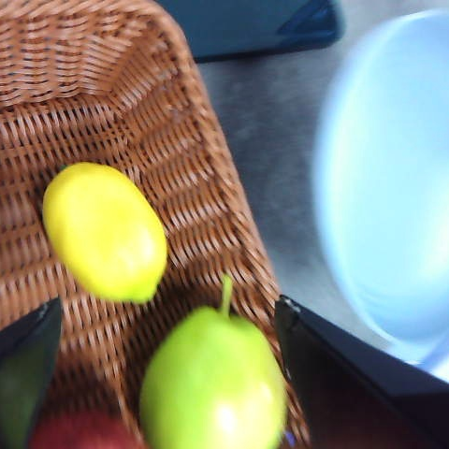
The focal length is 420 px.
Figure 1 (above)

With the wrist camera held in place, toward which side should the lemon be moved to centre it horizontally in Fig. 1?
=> right
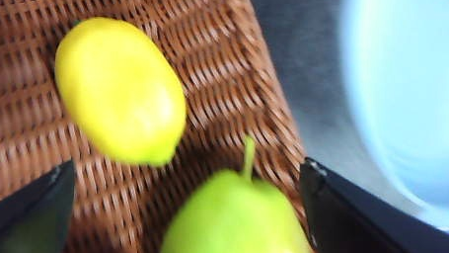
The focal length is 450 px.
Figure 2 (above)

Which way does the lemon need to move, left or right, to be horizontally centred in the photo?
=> right
